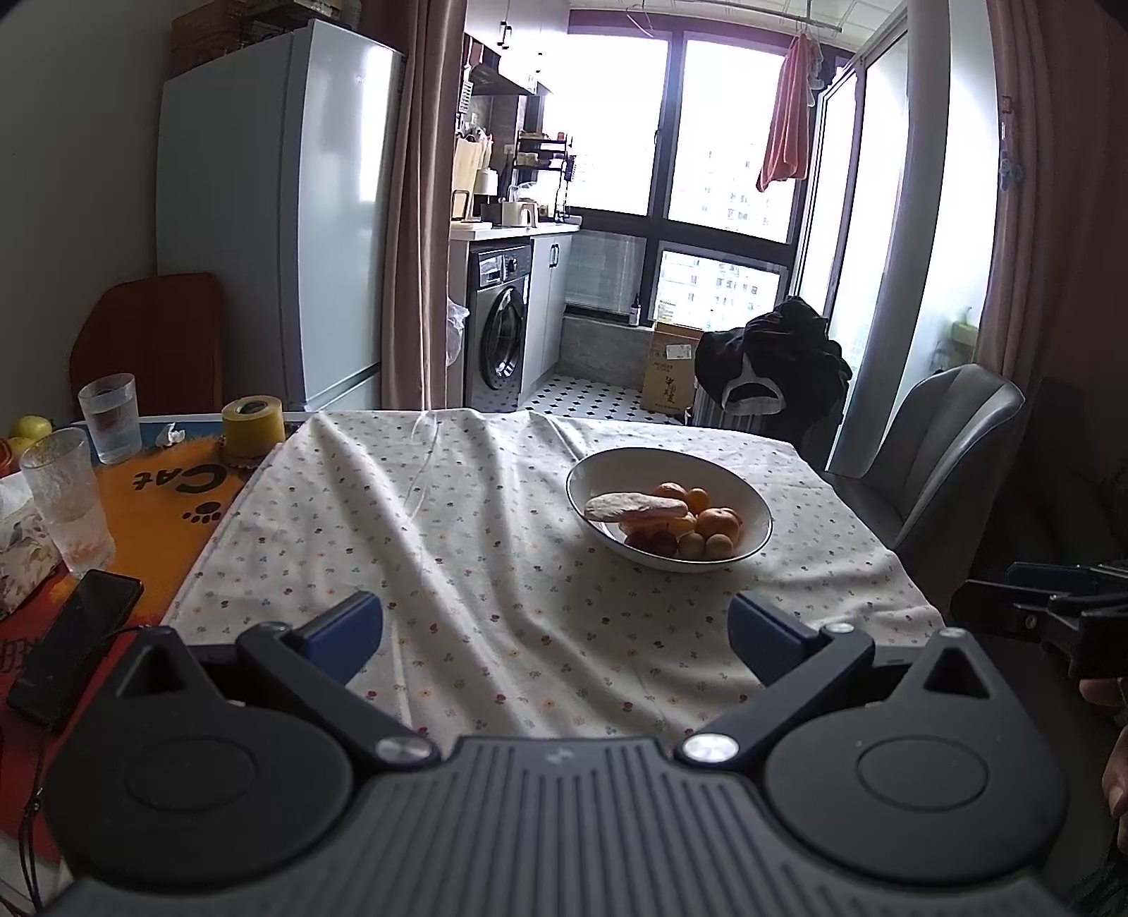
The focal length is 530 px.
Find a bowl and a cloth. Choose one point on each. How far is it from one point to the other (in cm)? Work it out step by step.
Bowl: at (617, 469), depth ≈ 55.7 cm
Cloth: at (515, 625), depth ≈ 38.2 cm
Gap in the image plane ≈ 15.2 cm
Depth gap = 55.7 − 38.2 = 17.5 cm
Straight-line distance = √(gap in the image plane² + depth gap²) = √(15.2² + 17.5²) = 23.2 cm
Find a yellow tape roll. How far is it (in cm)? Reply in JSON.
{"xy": [252, 422], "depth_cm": 54.1}
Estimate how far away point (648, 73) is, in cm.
228.5
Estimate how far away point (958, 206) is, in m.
0.958
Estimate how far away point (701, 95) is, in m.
2.248
